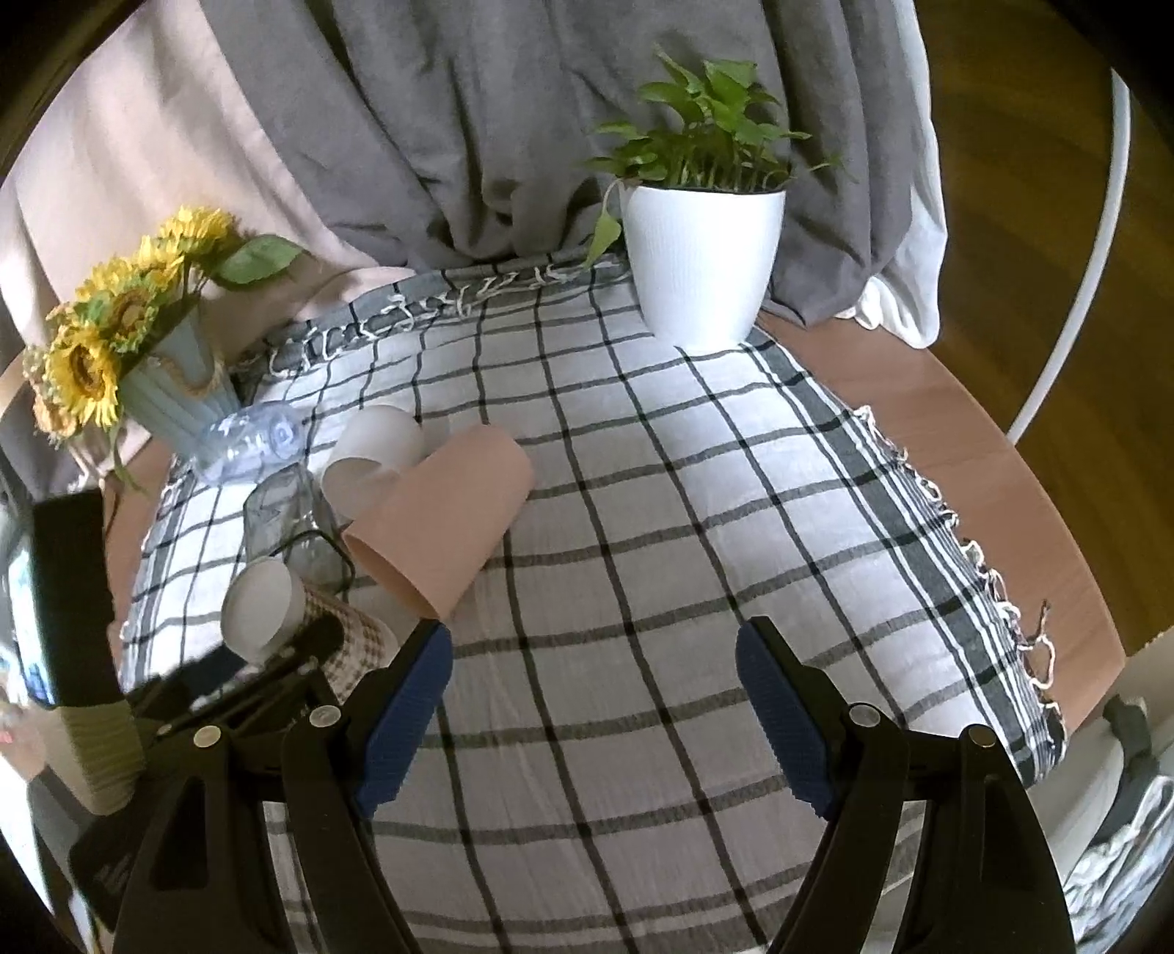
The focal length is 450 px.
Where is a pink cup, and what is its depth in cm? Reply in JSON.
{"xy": [422, 541], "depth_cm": 21.2}
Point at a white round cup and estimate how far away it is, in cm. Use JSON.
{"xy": [381, 442], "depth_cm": 26.4}
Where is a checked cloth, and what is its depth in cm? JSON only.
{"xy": [596, 796], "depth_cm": 18.6}
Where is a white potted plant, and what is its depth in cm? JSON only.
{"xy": [687, 253], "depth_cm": 30.4}
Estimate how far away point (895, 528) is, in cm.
25.4
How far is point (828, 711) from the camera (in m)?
0.071
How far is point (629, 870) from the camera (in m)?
0.161
